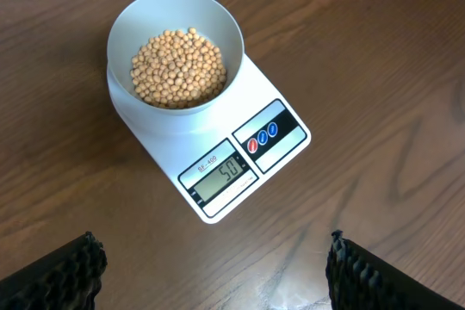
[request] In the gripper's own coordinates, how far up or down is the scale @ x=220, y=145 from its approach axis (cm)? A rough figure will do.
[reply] Down 5 cm
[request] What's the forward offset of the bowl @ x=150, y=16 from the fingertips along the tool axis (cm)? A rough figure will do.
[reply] 23 cm
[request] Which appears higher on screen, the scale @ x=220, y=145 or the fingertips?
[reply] The scale @ x=220, y=145
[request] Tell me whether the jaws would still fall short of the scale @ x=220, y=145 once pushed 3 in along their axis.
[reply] Yes
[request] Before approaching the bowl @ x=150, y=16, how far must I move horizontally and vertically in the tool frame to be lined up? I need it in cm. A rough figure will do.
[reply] Left 7 cm, then up 7 cm
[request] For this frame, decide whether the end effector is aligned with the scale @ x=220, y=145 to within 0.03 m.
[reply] No
